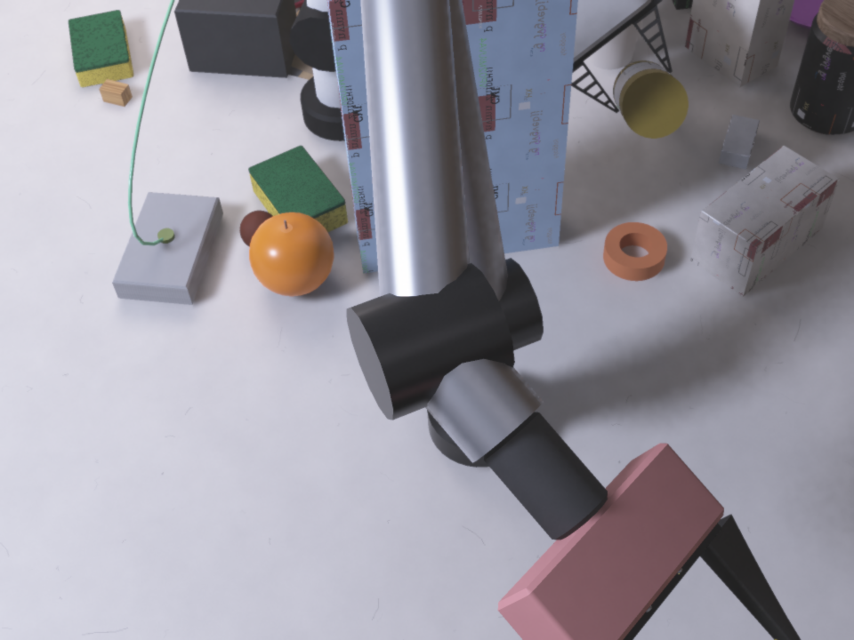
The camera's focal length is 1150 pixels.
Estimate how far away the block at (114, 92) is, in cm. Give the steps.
Physical size ≈ 3.7 cm
Opposite edges: (99, 88), (132, 97)
Size in the image = √((132 - 99)² + (97 - 88)²) = 34 px
Distance = focal length × physical size / size in the image = 1150 × 3.7 / 34 = 125.1 cm
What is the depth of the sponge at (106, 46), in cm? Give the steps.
Physical size ≈ 6.3 cm
Opposite edges: (72, 53), (127, 43)
Size in the image = √((127 - 72)² + (53 - 43)²) = 56 px
Distance = focal length × physical size / size in the image = 1150 × 6.3 / 56 = 129.4 cm
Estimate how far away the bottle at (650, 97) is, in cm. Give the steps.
Physical size ≈ 5.7 cm
Opposite edges: (626, 122), (671, 77)
Size in the image = √((671 - 626)² + (122 - 77)²) = 64 px
Distance = focal length × physical size / size in the image = 1150 × 5.7 / 64 = 102.4 cm
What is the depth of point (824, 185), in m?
1.089
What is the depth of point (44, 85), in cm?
133.1
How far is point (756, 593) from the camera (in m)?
0.682
